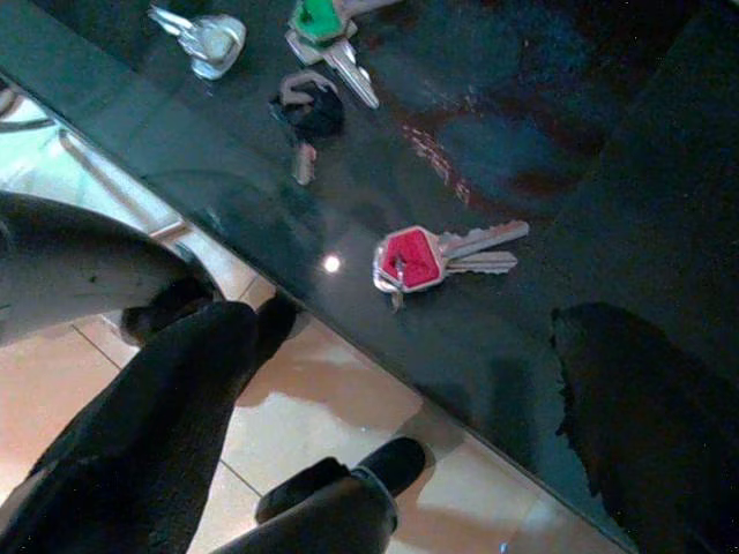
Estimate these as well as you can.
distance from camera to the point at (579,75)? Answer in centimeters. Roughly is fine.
It's about 17 cm away.

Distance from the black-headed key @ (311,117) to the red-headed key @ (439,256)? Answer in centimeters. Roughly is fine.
Somewhere around 7 cm.

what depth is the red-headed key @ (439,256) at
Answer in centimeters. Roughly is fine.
Its depth is about 16 cm.

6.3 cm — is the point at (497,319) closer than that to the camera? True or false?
False.

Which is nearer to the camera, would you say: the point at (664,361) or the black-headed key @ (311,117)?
The point at (664,361), it seems.

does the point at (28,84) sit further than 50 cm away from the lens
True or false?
False.

